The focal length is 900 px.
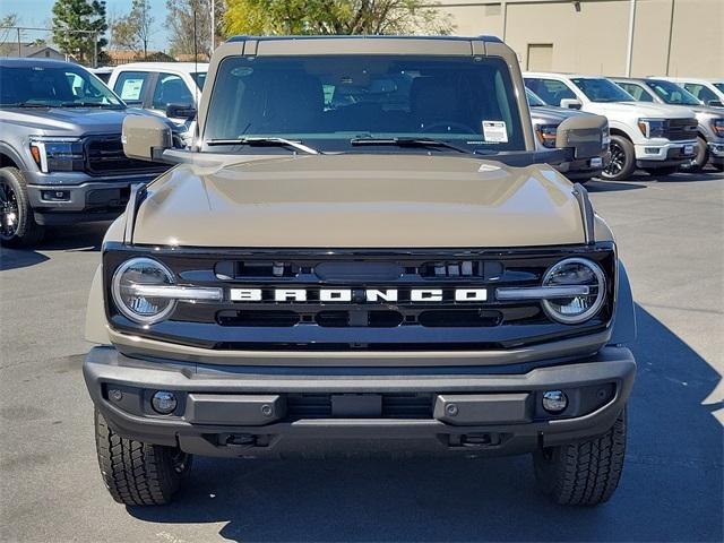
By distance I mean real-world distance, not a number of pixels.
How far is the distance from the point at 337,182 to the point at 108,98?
7765mm

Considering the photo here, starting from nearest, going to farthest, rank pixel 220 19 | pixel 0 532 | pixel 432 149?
pixel 0 532
pixel 432 149
pixel 220 19

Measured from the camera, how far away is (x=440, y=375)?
10.1 ft

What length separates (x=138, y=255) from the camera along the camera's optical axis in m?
3.13

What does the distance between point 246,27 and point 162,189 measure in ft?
89.3

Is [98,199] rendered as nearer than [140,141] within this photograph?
No

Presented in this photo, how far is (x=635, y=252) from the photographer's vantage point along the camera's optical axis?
382 inches

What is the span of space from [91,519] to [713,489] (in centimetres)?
271

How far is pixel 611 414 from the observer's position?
3154 mm

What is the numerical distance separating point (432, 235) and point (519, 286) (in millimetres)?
350

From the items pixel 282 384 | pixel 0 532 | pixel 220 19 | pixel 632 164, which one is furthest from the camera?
pixel 220 19

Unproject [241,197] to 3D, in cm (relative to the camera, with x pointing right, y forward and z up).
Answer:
(-46, 346, 28)

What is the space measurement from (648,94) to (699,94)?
2966 millimetres

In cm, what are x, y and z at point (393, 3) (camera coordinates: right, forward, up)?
(100, 2911, 861)

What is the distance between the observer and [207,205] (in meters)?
3.35

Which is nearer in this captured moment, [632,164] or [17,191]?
[17,191]

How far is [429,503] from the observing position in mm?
3898

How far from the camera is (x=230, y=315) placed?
3.12 m

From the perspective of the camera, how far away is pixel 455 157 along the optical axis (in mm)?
4254

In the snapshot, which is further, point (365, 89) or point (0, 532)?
point (365, 89)

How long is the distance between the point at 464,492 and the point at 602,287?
4.30 feet

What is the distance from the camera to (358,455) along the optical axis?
3146mm

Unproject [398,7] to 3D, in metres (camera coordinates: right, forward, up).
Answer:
(1.20, 29.39, 8.59)
